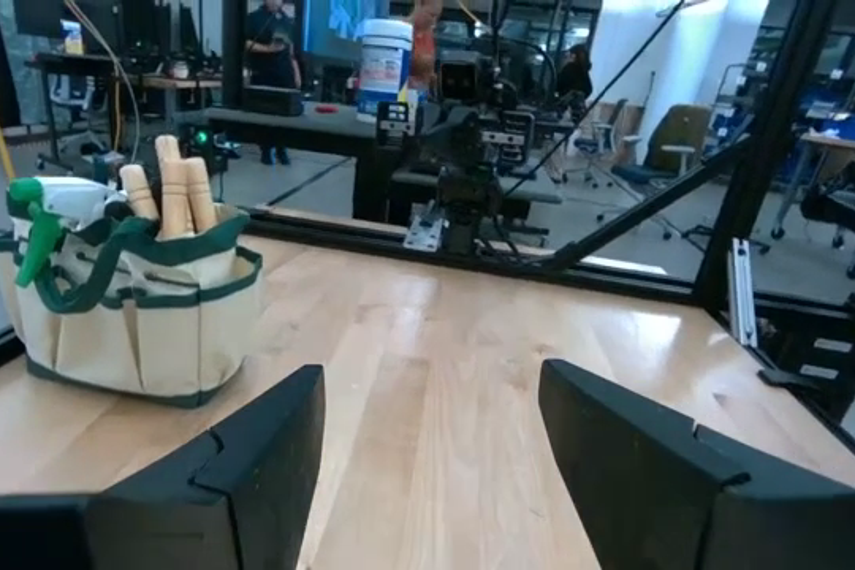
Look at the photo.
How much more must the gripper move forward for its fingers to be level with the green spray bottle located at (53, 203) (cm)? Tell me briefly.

About 24.5 cm.

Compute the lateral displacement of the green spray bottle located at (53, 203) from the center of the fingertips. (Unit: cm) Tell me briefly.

Roughly 23.2 cm to the left.

